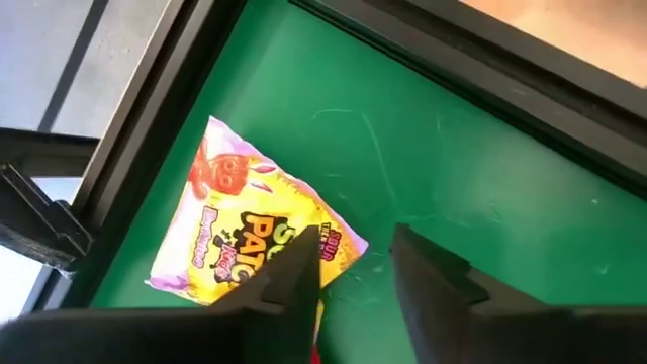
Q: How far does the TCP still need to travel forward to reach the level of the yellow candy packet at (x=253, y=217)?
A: approximately 1.4 centimetres
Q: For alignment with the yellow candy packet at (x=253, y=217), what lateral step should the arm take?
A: 3.9 centimetres to the left
